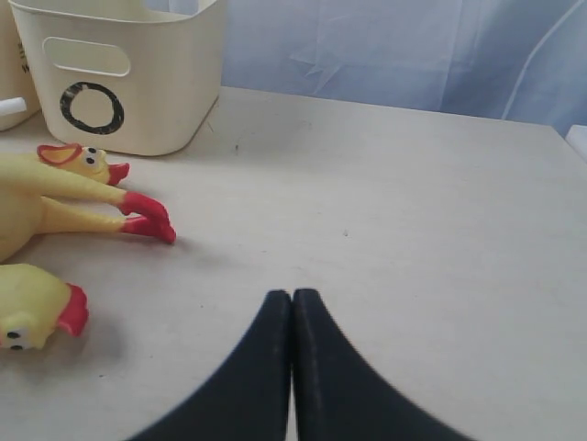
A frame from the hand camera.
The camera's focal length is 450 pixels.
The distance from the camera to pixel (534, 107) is 77.9 cm.
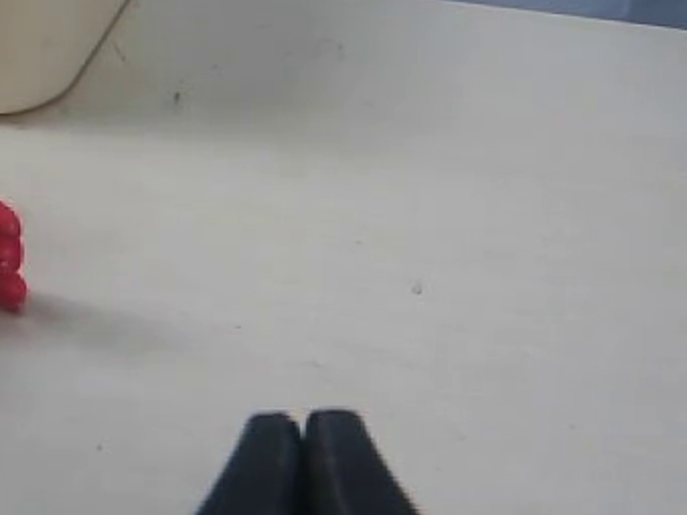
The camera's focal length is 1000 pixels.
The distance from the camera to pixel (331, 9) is 63.9 cm.
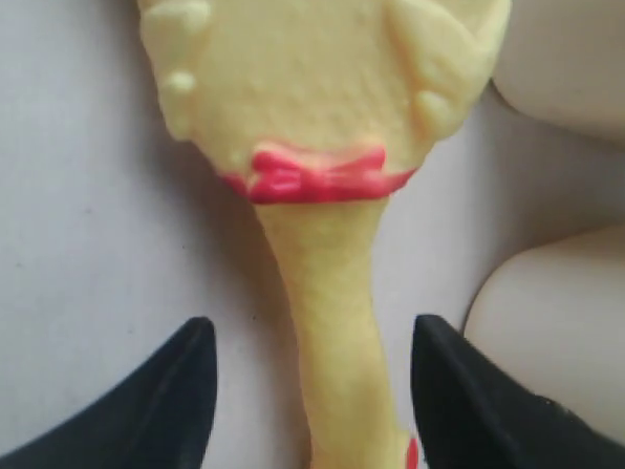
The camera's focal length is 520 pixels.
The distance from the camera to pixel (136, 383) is 8.8 cm.
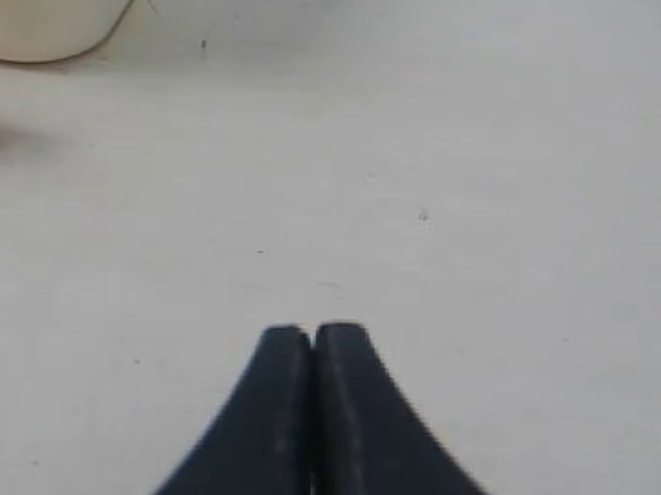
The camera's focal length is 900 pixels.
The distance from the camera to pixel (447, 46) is 54.9 cm.
